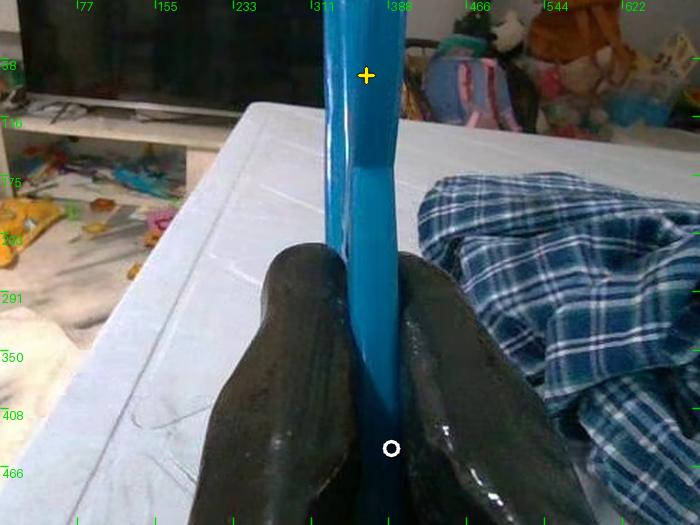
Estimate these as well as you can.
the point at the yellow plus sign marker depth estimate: 3.0 inches.
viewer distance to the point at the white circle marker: 2.7 inches.
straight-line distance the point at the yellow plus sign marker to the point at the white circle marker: 1.9 inches.
